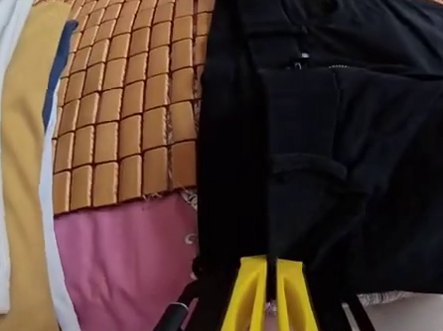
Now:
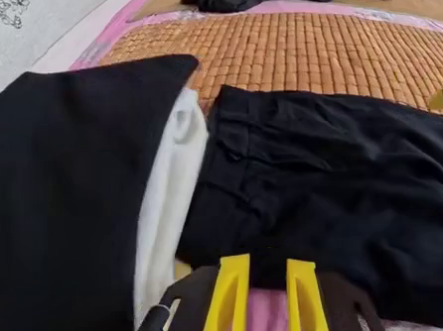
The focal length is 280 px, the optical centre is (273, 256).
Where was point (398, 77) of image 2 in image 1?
out of view
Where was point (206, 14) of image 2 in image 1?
out of view
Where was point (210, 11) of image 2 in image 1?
out of view
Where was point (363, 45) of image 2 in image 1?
out of view
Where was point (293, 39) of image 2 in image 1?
out of view
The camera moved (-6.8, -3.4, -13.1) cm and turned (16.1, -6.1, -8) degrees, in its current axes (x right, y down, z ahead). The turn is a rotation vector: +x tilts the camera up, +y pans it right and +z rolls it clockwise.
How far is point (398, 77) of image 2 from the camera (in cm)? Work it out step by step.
In image 1: out of view, so can't triangulate
Estimated depth ≈ 57.7 cm
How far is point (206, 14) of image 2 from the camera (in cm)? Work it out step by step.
In image 1: out of view, so can't triangulate
Estimated depth ≈ 78.1 cm
